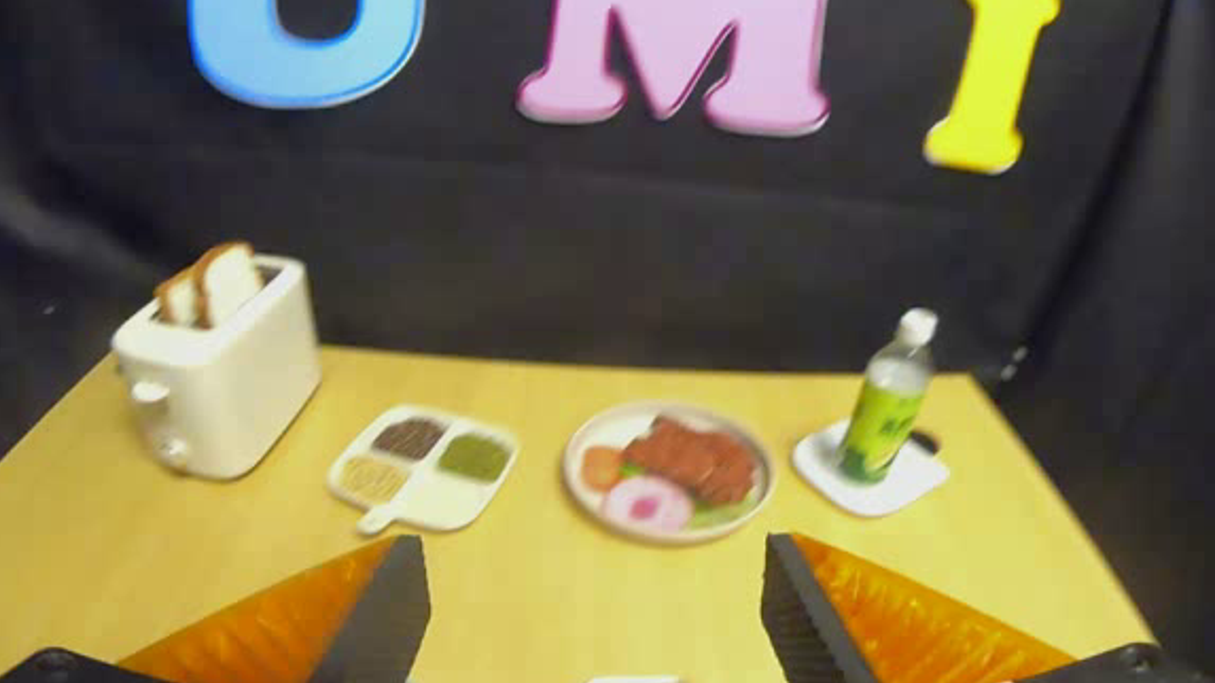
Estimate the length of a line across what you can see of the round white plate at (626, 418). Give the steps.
Real size ~ 20.5 cm
Opposite edges: (560, 461), (773, 485)
Apparent size = sqrt((773 - 560)**2 + (485 - 461)**2) = 214 px
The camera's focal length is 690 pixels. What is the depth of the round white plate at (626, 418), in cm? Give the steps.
Distance from the camera = focal length * real size / apparent size = 690 * 20.5 / 214 = 66.1 cm
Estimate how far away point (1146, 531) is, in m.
0.765
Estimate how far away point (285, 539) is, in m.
0.518
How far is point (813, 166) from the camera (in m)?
0.774
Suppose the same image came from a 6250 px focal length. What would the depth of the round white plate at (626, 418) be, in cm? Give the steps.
Distance from the camera = focal length * real size / apparent size = 6250 * 20.5 / 214 = 598.7 cm
